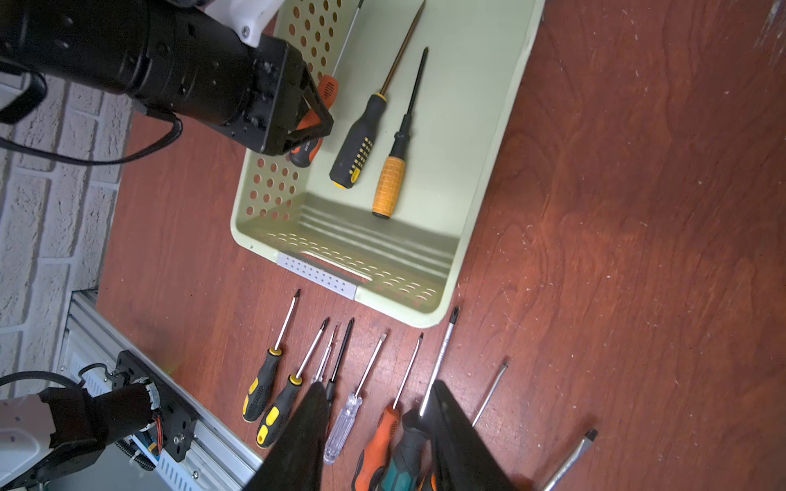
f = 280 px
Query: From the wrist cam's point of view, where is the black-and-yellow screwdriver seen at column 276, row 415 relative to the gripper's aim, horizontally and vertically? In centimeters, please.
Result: 12.2 cm to the left and 21.6 cm down
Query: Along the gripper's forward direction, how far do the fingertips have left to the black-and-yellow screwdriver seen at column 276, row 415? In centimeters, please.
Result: 13.5 cm
